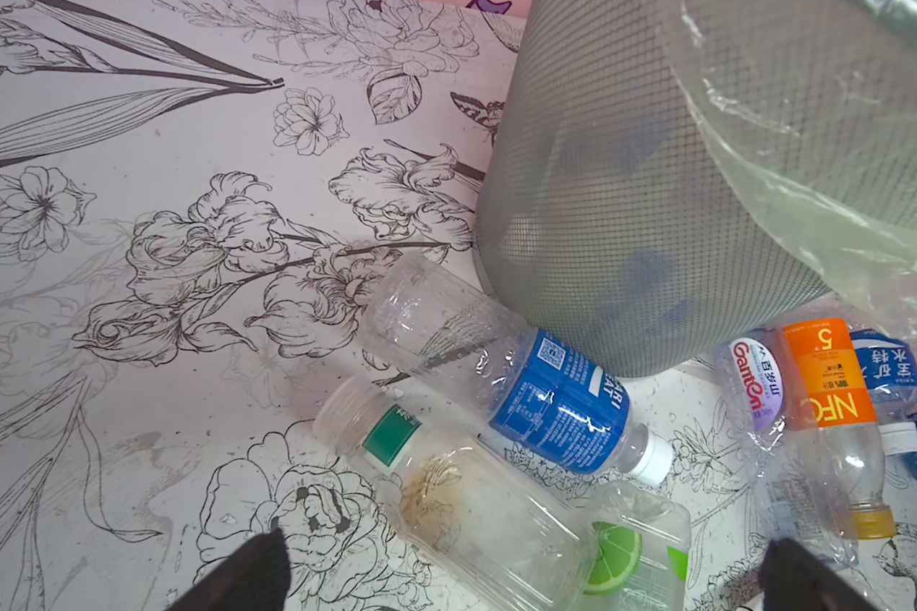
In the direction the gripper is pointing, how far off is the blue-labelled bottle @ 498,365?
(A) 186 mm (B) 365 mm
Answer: (A) 186 mm
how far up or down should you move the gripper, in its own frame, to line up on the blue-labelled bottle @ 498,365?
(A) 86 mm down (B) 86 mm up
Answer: (A) 86 mm down
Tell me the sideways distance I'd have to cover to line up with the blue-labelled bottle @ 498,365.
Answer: 17 mm to the left.
